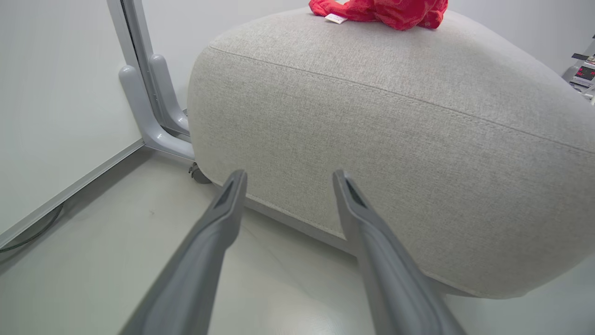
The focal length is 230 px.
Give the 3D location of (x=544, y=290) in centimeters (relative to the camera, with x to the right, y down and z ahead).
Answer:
(48.0, 25.1, 40.6)

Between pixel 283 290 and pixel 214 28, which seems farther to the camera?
pixel 214 28

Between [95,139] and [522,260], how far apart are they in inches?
26.74

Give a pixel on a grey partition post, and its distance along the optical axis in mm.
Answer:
[143, 98], 497 mm

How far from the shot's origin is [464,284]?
285mm

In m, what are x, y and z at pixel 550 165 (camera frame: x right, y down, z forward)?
(0.227, 0.004, 0.191)

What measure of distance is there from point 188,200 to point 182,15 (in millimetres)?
438

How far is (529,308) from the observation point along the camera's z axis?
0.384 m

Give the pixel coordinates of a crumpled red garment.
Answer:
[390,10]

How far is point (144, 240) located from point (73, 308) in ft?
0.448

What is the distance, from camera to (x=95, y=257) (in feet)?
1.290

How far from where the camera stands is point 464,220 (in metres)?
0.234

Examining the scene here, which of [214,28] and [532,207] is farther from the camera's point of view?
[214,28]

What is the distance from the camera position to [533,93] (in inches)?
8.62

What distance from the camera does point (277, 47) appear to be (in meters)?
0.278

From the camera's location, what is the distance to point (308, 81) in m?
0.252

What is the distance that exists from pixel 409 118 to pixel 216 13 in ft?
2.117

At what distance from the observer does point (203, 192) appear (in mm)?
531

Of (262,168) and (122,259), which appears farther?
(122,259)

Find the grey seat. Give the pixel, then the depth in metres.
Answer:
[381,139], 0.233 metres

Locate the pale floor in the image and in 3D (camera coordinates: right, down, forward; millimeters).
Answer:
(107, 242), at (-358, 154, 418)
